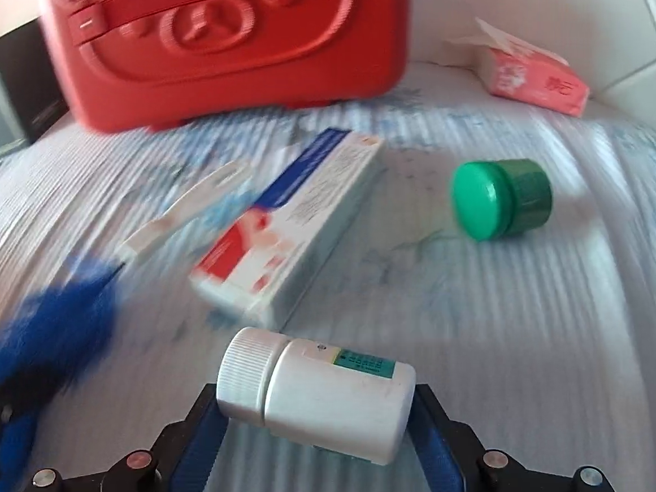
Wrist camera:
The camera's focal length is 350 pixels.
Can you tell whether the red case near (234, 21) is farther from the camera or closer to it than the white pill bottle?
farther
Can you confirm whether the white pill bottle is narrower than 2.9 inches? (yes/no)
yes
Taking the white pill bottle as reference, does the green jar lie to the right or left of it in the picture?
right
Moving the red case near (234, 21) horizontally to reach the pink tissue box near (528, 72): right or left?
right
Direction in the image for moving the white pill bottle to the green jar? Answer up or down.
up
